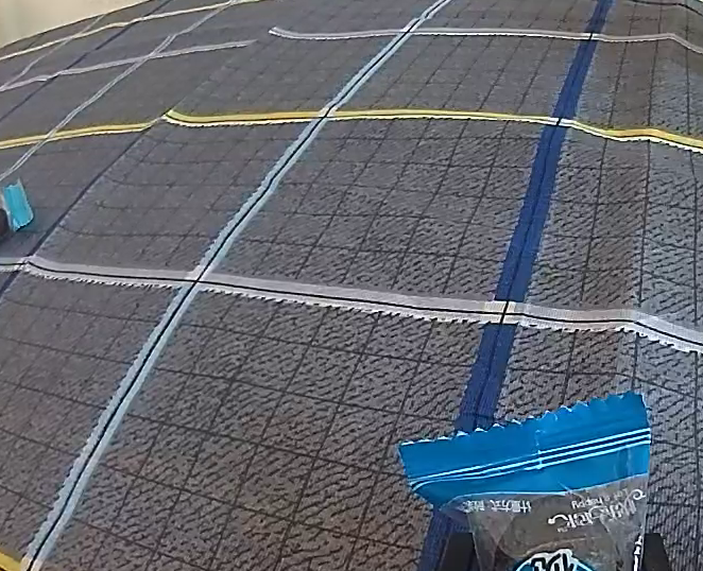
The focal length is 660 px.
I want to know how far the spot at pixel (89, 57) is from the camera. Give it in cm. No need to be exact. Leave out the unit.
50
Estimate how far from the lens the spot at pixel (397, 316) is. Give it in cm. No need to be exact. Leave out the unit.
18
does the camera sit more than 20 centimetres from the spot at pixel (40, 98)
yes
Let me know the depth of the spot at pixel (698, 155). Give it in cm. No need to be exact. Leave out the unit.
21
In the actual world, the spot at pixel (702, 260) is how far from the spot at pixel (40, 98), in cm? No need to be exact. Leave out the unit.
47
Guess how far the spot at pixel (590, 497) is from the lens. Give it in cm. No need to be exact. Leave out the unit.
9
